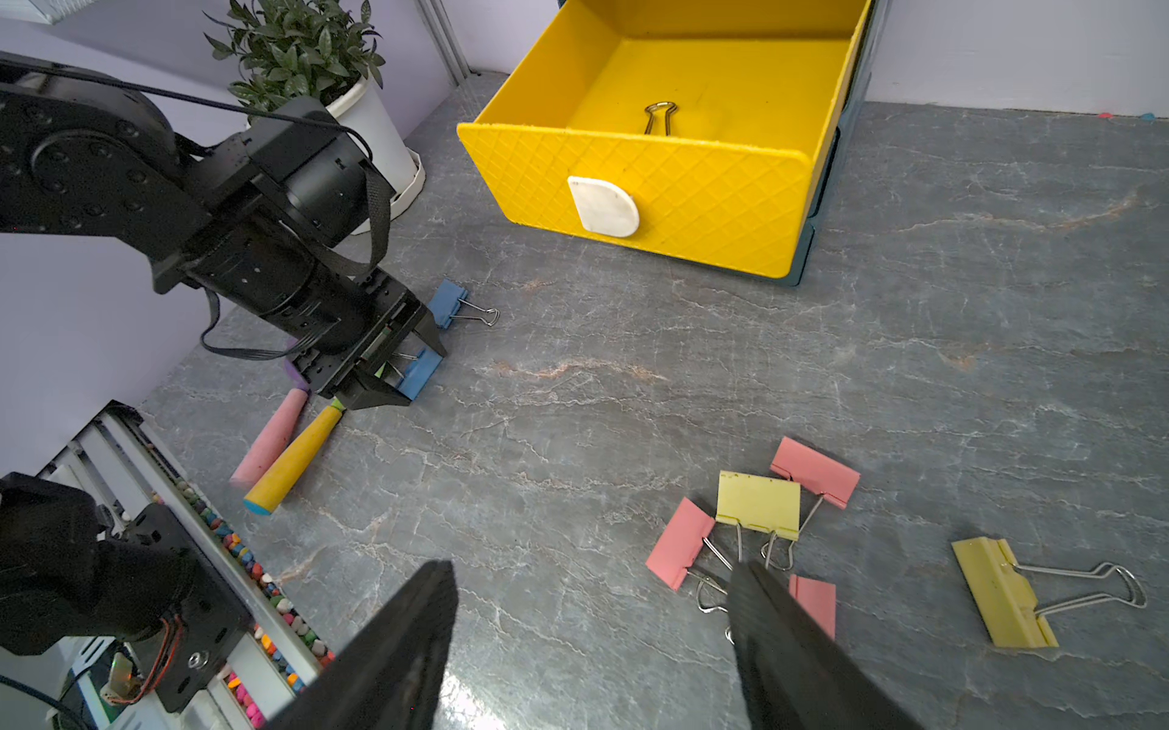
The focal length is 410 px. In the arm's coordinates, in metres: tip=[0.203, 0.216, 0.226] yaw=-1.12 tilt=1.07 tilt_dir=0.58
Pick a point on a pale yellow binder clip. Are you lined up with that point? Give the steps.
Pale yellow binder clip: at (1004, 597)
Spot straight below the gripper: (664, 631)
Offset right in the picture ≈ 0.188 m
Offset up in the picture ≈ 0.014 m
Picture right, in the arm's axes = (cos(yaw), sin(yaw)) = (cos(-1.12), sin(-1.12)) = (0.436, -0.900)
Picture up, in the arm's axes = (-sin(yaw), cos(yaw)) = (0.900, 0.436)
Move = offset right × picture right + offset up × picture up = 0.188 × (0.436, -0.900) + 0.014 × (0.900, 0.436) = (0.095, -0.163) m
New position = tip + move = (0.203, 0.216) + (0.095, -0.163) = (0.298, 0.053) m
Distance to move = √(0.095² + (-0.163)²) = 0.189 m
Lined up (within 0.02 m)? 0.189 ≥ 0.02, so no
